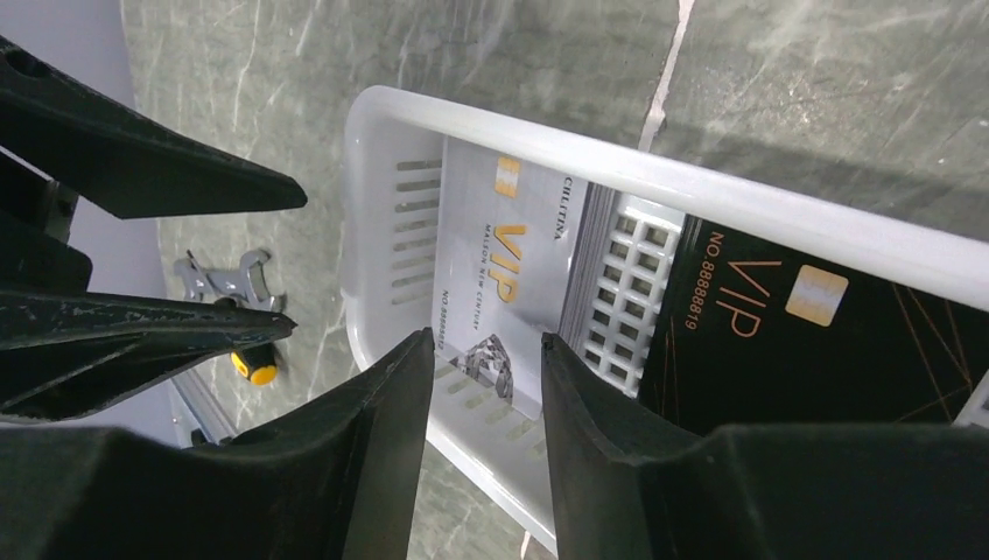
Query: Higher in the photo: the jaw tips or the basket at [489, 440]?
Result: the jaw tips
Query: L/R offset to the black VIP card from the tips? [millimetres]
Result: 71 millimeters to the right
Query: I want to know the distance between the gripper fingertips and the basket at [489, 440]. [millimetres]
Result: 33 millimeters
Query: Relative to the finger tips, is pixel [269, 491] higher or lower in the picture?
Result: lower
